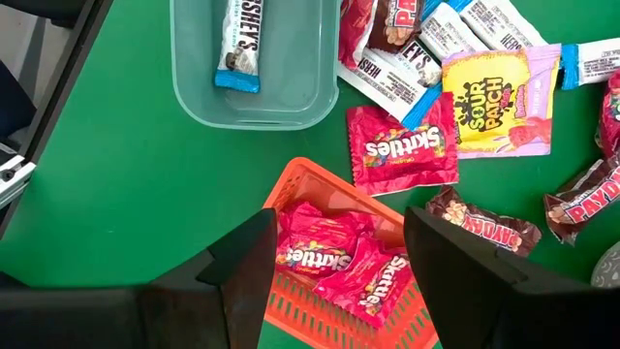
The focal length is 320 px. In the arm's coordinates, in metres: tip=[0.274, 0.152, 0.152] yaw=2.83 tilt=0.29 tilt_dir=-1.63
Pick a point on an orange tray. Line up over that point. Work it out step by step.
Orange tray: at (306, 316)
Spot straight below the gripper: (335, 191)
Error right in the image ~ -0.020 m
Error up in the image ~ -0.101 m
Image right, in the arm's axes = (cos(yaw), sin(yaw)) = (cos(2.83), sin(2.83)) = (-0.952, 0.307)
Image up, in the arm's axes = (-sin(yaw), cos(yaw)) = (-0.307, -0.952)
Move = error right * image right + error up * image up = -0.020 * (-0.952, 0.307) + (-0.101) * (-0.307, -0.952) = (0.050, 0.090) m
Goal = tip + move = (0.274, 0.152) + (0.050, 0.090) = (0.324, 0.242) m
Length of the move = sqrt(0.050**2 + 0.090**2) = 0.103 m
Lined up before moving (within 0.02 m)? 0.103 >= 0.02, so no
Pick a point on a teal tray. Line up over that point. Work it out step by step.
Teal tray: at (294, 102)
Spot straight below the gripper: (335, 191)
Error right in the image ~ -0.033 m
Error up in the image ~ 0.064 m
Image right, in the arm's axes = (cos(yaw), sin(yaw)) = (cos(2.83), sin(2.83)) = (-0.952, 0.307)
Image up, in the arm's axes = (-sin(yaw), cos(yaw)) = (-0.307, -0.952)
Move = error right * image right + error up * image up = -0.033 * (-0.952, 0.307) + 0.064 * (-0.307, -0.952) = (0.012, -0.071) m
Goal = tip + move = (0.274, 0.152) + (0.012, -0.071) = (0.286, 0.081) m
Length of the move = sqrt(0.012**2 + (-0.071)**2) = 0.072 m
Lined up before moving (within 0.02 m)? 0.072 >= 0.02, so no
